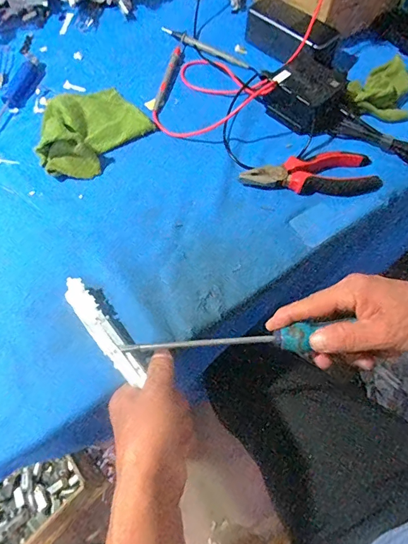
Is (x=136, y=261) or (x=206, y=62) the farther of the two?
(x=206, y=62)

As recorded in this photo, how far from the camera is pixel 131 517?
0.259 m

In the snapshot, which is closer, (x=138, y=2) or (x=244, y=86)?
(x=244, y=86)

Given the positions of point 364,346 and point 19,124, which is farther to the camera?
point 19,124

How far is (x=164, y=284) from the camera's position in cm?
41.6

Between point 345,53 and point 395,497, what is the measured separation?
600mm

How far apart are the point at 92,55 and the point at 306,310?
0.483 meters

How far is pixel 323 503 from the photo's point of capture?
51.9cm

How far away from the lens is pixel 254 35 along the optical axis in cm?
57.9

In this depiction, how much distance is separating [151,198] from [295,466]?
0.399m

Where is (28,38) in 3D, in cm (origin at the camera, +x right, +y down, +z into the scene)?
(-26.3, -34.9, 60.7)

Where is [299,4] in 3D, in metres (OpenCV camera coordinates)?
(0.133, -0.375, 0.569)

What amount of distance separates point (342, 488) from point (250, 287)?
1.040 ft

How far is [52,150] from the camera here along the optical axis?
1.566 feet

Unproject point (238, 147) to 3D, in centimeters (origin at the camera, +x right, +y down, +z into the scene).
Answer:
(4.3, -15.4, 50.3)

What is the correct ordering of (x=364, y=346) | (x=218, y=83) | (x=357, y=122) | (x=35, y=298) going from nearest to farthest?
(x=364, y=346) < (x=35, y=298) < (x=357, y=122) < (x=218, y=83)

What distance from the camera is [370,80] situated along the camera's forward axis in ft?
1.797

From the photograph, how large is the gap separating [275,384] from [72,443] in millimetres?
316

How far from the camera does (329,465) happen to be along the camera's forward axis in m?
0.544

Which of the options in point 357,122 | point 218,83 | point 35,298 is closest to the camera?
point 35,298

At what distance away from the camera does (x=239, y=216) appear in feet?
1.526

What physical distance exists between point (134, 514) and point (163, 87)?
19.58 inches

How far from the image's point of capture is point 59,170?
46.9 centimetres
